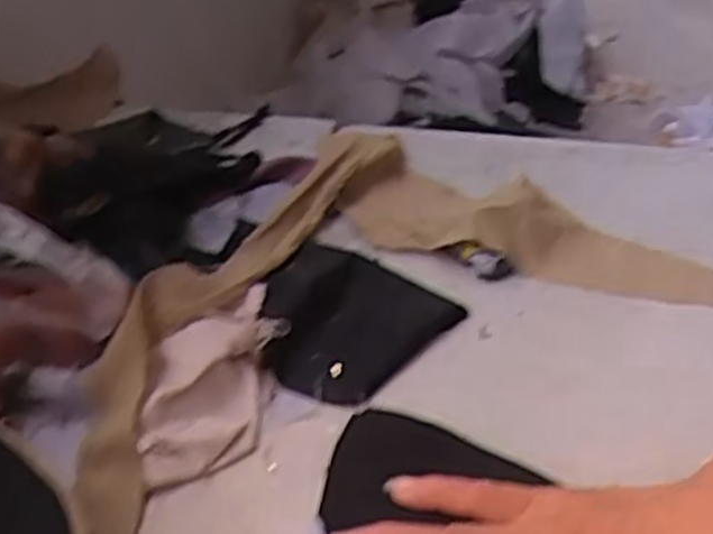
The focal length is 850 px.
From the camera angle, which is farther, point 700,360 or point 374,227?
point 374,227

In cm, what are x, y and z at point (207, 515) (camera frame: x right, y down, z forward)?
(-7.7, 12.8, 44.3)

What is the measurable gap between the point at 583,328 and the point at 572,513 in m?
0.192

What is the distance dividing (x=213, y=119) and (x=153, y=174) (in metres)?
0.115

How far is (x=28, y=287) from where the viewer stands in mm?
474

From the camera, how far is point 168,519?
44.1 centimetres

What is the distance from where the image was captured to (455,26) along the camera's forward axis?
1298mm

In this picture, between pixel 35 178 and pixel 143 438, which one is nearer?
pixel 143 438

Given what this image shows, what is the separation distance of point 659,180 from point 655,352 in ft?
0.596

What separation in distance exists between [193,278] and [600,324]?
249 mm

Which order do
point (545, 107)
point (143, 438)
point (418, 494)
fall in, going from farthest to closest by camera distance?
1. point (545, 107)
2. point (143, 438)
3. point (418, 494)

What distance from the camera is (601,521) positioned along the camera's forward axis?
1.037ft

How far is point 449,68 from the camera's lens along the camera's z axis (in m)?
1.312

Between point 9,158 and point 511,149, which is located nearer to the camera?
point 9,158

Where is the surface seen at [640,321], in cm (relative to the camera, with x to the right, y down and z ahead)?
(17.1, 3.3, 50.3)

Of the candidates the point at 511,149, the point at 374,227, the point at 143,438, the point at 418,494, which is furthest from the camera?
the point at 511,149

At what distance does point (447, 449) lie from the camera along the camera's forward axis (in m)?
0.376

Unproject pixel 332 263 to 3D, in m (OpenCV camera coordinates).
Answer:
(-0.015, -0.003, 0.562)

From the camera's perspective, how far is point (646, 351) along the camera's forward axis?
48.7cm

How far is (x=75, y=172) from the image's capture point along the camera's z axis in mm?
641

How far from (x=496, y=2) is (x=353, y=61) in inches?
16.61

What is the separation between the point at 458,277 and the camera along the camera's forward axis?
540 millimetres

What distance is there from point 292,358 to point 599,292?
0.640 ft
